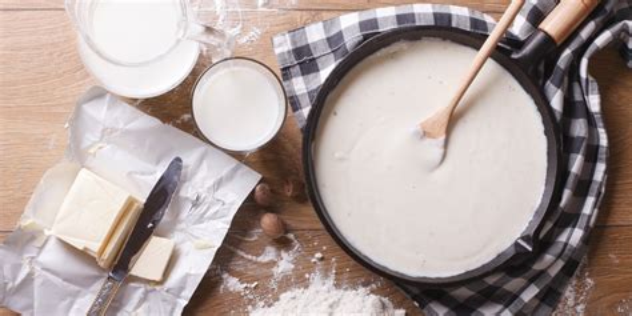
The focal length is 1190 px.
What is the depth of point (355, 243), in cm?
112.9
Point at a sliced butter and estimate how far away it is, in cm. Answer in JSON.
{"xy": [91, 212], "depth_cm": 114.4}
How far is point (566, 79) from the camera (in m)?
1.163
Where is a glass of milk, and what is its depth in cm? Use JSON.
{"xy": [239, 104], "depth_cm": 117.7}
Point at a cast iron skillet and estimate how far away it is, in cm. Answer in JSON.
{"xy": [514, 70], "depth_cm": 112.3}
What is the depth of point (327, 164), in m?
1.129
